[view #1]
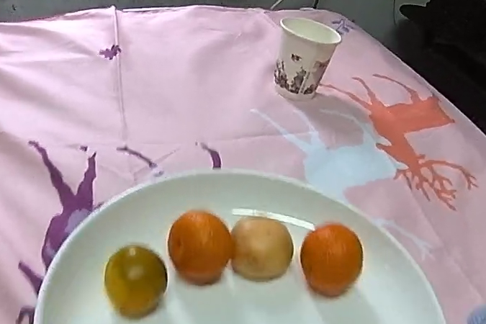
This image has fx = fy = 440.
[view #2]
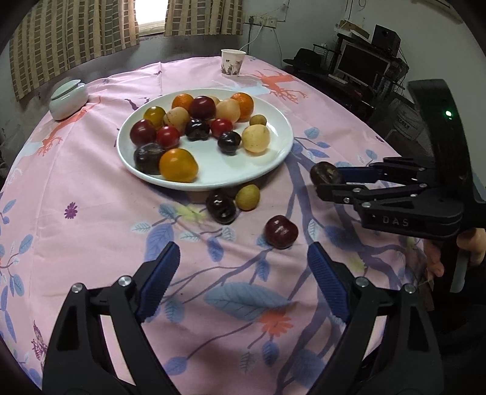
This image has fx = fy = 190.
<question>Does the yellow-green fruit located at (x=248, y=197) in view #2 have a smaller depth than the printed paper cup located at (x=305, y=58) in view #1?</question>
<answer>yes</answer>
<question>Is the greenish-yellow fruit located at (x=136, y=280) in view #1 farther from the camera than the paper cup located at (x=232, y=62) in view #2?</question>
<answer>no</answer>
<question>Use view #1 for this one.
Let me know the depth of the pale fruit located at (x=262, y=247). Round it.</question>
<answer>29 centimeters</answer>
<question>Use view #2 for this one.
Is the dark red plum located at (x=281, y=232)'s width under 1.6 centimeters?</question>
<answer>no</answer>
